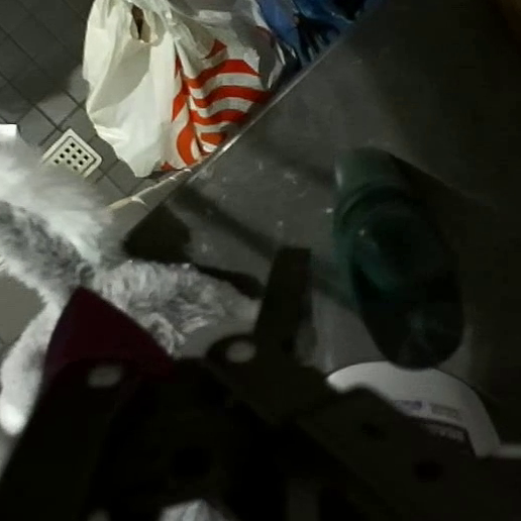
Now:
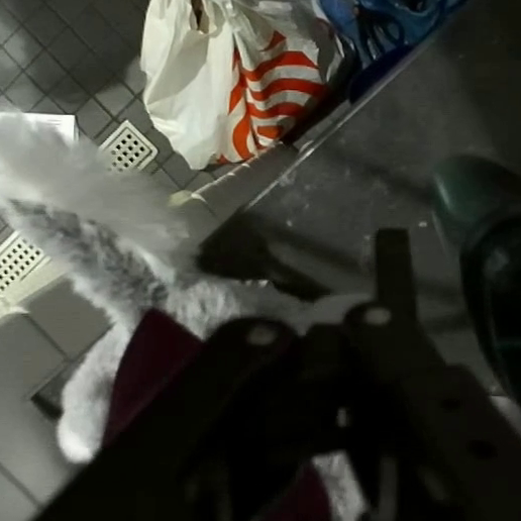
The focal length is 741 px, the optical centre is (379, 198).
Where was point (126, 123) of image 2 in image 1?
[69, 132]
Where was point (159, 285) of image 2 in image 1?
[86, 265]
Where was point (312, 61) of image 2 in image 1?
[253, 68]
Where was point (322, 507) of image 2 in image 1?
hidden
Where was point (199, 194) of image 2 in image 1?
[138, 197]
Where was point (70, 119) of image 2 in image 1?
[11, 128]
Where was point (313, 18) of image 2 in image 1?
[254, 27]
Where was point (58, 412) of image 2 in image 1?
out of view
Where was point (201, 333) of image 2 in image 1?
[124, 306]
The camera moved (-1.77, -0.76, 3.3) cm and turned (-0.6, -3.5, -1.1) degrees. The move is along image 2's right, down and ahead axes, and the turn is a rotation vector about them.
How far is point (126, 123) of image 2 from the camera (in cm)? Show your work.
In image 1: (69, 132)
Lens distortion: small
Without the rotation = (69, 132) rotated by (0.6, 3.5, 1.1) degrees = (122, 120)
Disparity in x = 122 - 126 = -4 px, too small to triangulate
Depth ~ 114.5 cm
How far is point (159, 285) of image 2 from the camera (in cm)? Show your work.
In image 1: (86, 265)
Lens distortion: small
Without the rotation = (86, 265) rotated by (0.6, 3.5, 1.1) degrees = (136, 251)
Disparity in y = 251 - 285 = -34 px
Pixels from centre = 251 - 198 = 53 px
Depth = (focal length * move down - pixels from centre * move ahead) / disparity = (741 * (-0.76) - 53 * 3.3) / (-34) = (-563.16 - 174.9) / (-34) = -738.06 / (-34) = 21.7 cm
